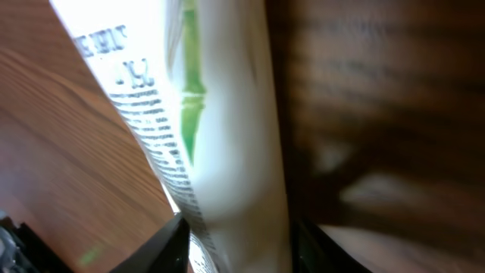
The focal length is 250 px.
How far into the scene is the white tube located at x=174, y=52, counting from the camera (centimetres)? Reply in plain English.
Maybe 5.5cm.

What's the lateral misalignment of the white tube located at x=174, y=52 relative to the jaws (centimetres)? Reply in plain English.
1.4cm left to line up with the white tube located at x=174, y=52.

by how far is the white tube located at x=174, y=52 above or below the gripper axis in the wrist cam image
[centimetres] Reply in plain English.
Jog 6.5cm up.

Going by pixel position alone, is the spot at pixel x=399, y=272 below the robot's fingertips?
Yes.

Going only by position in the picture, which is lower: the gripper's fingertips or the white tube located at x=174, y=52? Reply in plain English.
In the picture, the gripper's fingertips appear lower than the white tube located at x=174, y=52.

